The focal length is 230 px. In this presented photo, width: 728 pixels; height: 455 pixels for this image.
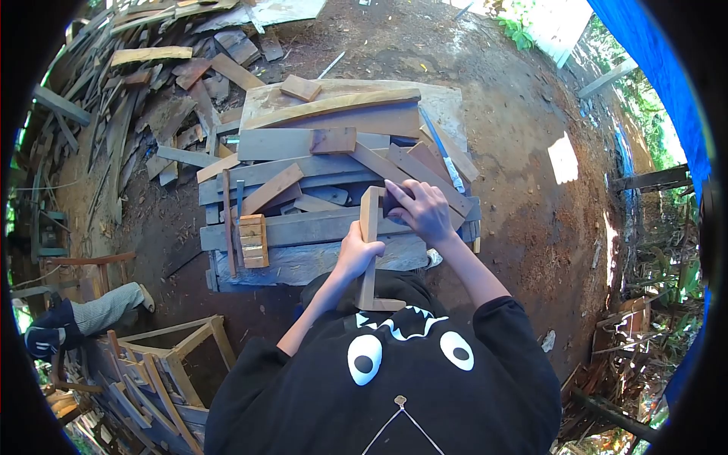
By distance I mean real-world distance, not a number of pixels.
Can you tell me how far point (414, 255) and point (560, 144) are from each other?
2313 millimetres

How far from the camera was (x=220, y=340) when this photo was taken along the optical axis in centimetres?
109.6

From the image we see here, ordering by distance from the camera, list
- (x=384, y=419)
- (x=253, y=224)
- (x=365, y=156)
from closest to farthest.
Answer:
(x=384, y=419)
(x=253, y=224)
(x=365, y=156)

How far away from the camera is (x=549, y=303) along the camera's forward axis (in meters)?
1.531

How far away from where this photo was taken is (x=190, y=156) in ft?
2.236

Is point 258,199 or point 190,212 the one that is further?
point 190,212

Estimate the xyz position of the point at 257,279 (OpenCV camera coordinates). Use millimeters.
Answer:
(-324, 147, 667)

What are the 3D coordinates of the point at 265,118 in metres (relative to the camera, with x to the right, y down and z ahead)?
(-0.328, -0.393, 0.683)

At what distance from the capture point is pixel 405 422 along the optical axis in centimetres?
15.4

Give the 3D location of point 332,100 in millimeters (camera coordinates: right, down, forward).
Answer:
(-96, -438, 681)

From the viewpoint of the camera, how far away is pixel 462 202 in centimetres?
68.7

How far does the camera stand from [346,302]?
429 millimetres

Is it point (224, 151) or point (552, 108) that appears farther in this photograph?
point (552, 108)

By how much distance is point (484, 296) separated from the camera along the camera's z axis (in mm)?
364

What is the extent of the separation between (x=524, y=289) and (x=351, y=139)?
1753 millimetres

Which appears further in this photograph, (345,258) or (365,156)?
(365,156)

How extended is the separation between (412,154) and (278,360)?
61.9cm

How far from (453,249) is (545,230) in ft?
6.021

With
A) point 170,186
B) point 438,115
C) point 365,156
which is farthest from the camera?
point 170,186

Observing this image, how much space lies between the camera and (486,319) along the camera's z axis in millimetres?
327

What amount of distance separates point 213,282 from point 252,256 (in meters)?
0.275

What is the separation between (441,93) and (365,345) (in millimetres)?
913

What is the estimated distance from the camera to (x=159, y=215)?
4.241 feet
